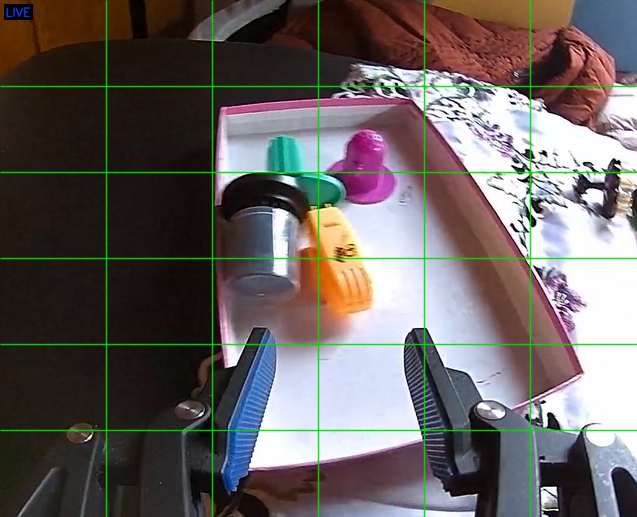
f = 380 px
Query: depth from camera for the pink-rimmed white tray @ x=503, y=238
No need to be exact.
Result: Maybe 0.24 m.
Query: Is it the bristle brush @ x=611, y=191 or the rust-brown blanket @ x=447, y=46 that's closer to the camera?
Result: The bristle brush.
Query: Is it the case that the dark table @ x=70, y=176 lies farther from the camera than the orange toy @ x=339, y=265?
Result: yes
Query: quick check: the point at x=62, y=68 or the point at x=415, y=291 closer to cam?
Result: The point at x=415, y=291 sits closer.
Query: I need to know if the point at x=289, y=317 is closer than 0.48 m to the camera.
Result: yes
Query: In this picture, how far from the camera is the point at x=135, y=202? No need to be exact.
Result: I'd estimate 0.28 m.
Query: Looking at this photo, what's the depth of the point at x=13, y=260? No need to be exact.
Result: 0.24 m, roughly.
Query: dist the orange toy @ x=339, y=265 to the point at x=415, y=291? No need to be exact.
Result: Best guess: 0.06 m.
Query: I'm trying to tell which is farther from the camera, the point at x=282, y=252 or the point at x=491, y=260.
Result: The point at x=491, y=260 is further away.
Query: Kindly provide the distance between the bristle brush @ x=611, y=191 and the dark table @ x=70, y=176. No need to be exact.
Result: Best guess: 0.52 m.
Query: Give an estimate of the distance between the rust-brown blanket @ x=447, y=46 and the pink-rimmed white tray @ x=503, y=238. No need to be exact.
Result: Estimated: 0.58 m.
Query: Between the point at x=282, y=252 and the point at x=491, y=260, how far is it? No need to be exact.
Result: ~0.15 m
